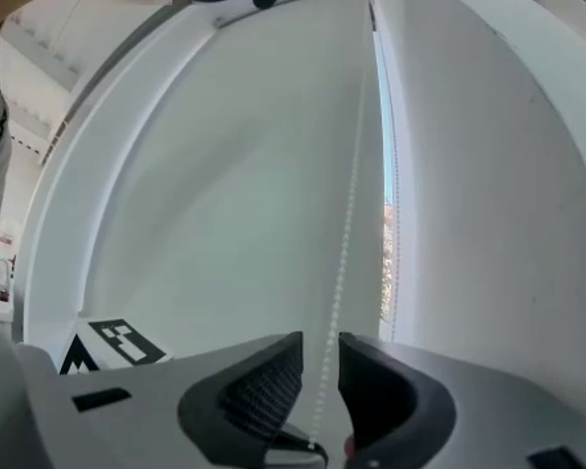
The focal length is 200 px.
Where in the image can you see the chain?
(346, 236)

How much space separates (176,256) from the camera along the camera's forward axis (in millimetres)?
313

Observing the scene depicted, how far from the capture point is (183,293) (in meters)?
0.290

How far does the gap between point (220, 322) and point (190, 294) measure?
69 mm

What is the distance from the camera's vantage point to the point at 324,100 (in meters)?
0.309

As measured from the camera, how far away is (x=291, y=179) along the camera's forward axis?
28.1 centimetres

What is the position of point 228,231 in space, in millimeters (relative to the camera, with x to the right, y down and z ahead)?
(-94, -5, 291)

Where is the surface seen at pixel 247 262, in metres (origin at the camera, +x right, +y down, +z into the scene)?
(-0.061, 0.038, 0.267)

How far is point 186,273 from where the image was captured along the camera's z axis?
297mm

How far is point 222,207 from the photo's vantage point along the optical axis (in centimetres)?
30.7

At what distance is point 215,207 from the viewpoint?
0.312 meters

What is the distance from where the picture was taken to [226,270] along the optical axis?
0.275 metres
